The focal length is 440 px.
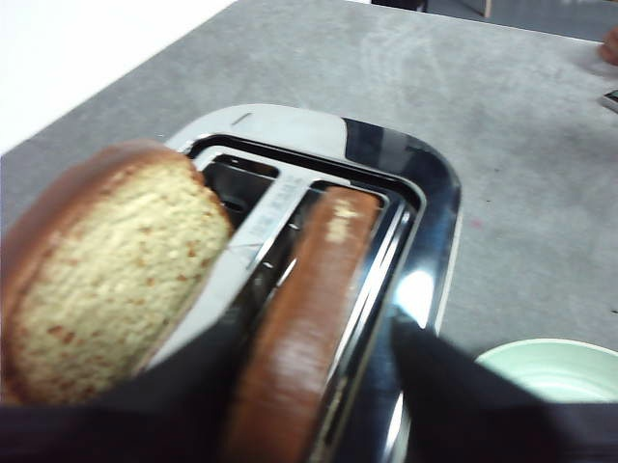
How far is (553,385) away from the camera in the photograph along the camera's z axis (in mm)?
312

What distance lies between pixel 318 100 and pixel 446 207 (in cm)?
43.9

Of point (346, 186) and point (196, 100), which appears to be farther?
point (196, 100)

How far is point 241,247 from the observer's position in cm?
18.5

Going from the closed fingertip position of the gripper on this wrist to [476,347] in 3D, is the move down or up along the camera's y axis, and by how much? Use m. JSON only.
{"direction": "down", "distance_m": 0.064}

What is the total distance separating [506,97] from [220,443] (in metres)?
0.595

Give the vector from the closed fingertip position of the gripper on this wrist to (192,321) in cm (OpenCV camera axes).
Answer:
(-4.6, 0.7, 3.2)

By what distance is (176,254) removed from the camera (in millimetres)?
180

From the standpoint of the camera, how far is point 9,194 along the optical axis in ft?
1.603

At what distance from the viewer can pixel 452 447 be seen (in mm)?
85

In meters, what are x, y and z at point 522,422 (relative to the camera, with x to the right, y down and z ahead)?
(0.029, 0.027, 0.062)

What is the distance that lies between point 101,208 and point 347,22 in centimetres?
71.5

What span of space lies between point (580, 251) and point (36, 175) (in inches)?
22.88

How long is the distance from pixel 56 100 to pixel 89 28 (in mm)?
107

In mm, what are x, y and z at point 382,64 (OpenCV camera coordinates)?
(99, -251, 655)

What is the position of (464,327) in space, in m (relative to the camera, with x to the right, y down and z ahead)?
(0.120, 0.077, 0.356)

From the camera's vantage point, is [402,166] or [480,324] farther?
[480,324]

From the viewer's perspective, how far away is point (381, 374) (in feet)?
0.468

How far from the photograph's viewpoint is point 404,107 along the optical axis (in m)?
0.575

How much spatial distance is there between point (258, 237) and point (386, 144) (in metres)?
0.087

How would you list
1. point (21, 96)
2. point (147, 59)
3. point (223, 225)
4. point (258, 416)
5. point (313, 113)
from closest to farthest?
point (258, 416), point (223, 225), point (313, 113), point (21, 96), point (147, 59)

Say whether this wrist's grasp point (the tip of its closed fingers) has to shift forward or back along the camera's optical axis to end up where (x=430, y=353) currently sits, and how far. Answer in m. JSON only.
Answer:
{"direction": "back", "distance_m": 0.034}

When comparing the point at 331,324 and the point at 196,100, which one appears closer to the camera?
the point at 331,324

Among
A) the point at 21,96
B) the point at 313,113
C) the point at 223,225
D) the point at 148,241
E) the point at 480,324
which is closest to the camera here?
the point at 148,241

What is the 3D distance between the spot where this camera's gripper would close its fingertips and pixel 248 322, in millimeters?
55

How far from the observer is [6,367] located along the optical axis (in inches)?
4.99

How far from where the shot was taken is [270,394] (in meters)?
0.101
